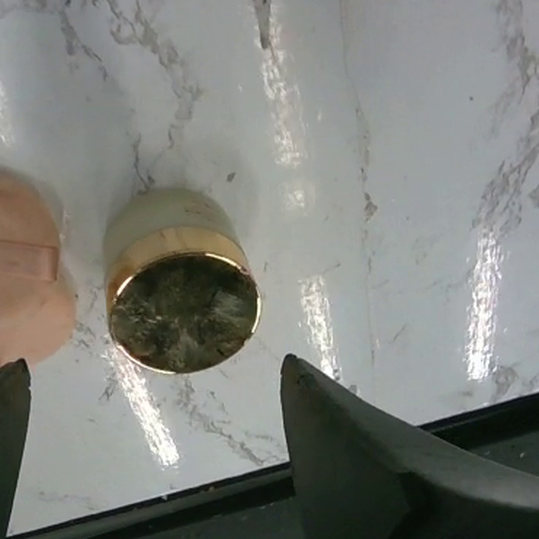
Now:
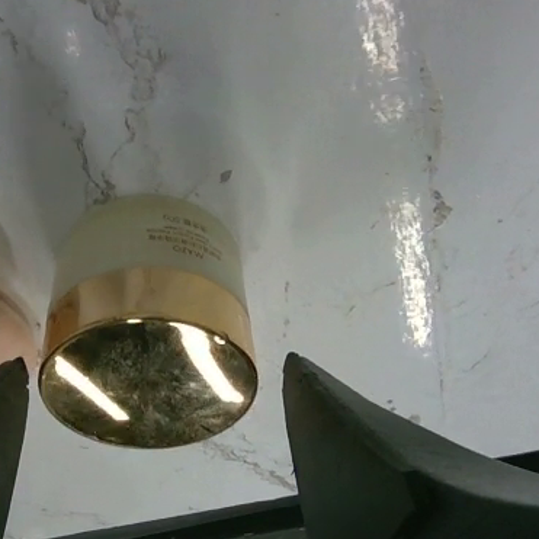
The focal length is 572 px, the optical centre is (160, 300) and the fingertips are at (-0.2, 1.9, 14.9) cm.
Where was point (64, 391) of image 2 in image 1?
[126, 315]
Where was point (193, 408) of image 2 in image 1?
[215, 333]
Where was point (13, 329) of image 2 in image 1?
[64, 294]
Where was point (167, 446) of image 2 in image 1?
[191, 371]
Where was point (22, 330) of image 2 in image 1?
[68, 297]
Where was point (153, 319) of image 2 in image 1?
[198, 253]
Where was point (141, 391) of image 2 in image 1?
[181, 316]
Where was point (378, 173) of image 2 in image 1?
[329, 179]
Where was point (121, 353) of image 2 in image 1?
[173, 281]
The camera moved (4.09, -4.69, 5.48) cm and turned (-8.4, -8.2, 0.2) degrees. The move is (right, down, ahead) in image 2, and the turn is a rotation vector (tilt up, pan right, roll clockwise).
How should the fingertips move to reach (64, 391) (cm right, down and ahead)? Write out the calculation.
In image 1: (126, 315)
Lens distortion: small
With the camera's turn undone = (126, 315) rotated by (8.4, 8.2, -0.2) degrees = (208, 231)
Shift in y = 231 - 391 = -160 px
Pixels from centre = 231 - 300 = -69 px
Depth = (focal length * move down - pixels from centre * move ahead) / shift = (572 * (-4.69) - (-69) * 5.48) / (-160) = (-2682.68 - (-378.12)) / (-160) = -2304.56 / (-160) = 14.4 cm
Right of the camera = (x - centre x) * depth / focal length = (64 - 160) * 14.4 / 572 = -2.4 cm
Down from the camera = (y - centre y) * depth / focal length = (391 - 300) * 14.4 / 572 = 2.3 cm
Offset = (right, down, depth) - fingertips = (-2.4, 2.3, 14.4) - (-0.2, 1.9, 14.9) = (-2.2, 0.4, -0.5) cm
Is that point where the fingertips would close? maybe
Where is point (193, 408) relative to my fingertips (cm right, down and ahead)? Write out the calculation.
In image 1: (215, 333)
Lens distortion: small
With the camera's turn undone = (215, 333) rotated by (8.4, 8.2, -0.2) degrees = (300, 248)
Shift in y = 248 - 408 = -160 px
Pixels from centre = 248 - 300 = -52 px
Depth = (focal length * move down - pixels from centre * move ahead) / shift = (572 * (-4.69) - (-52) * 5.48) / (-160) = (-2682.68 - (-284.96)) / (-160) = -2397.72 / (-160) = 15.0 cm
Right of the camera = (x - centre x) * depth / focal length = (193 - 160) * 15.0 / 572 = 0.9 cm
Down from the camera = (y - centre y) * depth / focal length = (408 - 300) * 15.0 / 572 = 2.8 cm
Offset = (right, down, depth) - fingertips = (0.9, 2.8, 15.0) - (-0.2, 1.9, 14.9) = (1.1, 0.9, 0.1) cm
Is that point where the fingertips would close? yes
